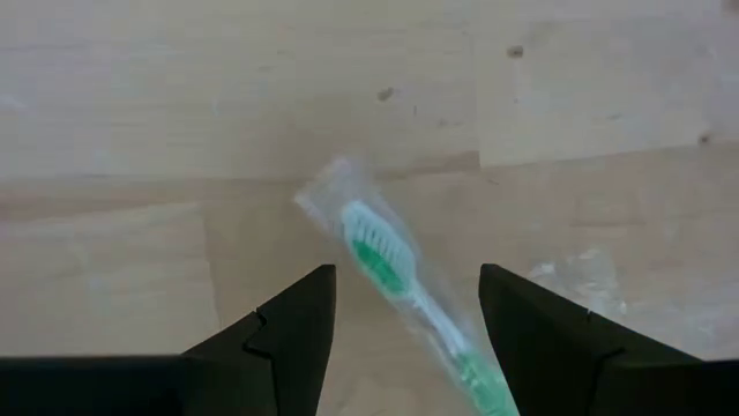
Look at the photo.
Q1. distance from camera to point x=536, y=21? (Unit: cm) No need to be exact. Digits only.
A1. 12

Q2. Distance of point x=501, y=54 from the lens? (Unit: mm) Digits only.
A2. 123

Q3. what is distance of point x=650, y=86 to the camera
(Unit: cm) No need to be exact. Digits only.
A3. 14

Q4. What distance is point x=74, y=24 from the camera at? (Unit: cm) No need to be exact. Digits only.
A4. 10

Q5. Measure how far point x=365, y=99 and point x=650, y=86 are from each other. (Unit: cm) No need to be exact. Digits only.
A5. 11

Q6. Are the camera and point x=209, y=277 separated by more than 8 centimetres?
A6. yes

